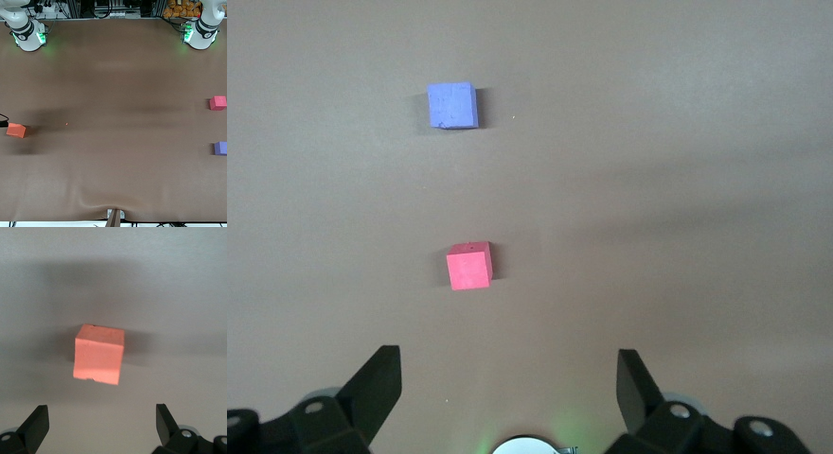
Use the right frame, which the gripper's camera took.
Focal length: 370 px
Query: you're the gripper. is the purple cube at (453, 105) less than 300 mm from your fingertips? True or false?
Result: False.
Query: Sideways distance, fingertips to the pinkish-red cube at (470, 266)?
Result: The horizontal offset in the image from the tool tip to the pinkish-red cube at (470, 266) is 3 in left.
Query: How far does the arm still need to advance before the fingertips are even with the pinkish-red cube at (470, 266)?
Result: For the fingertips to be even with the pinkish-red cube at (470, 266), the arm must advance 16 in.
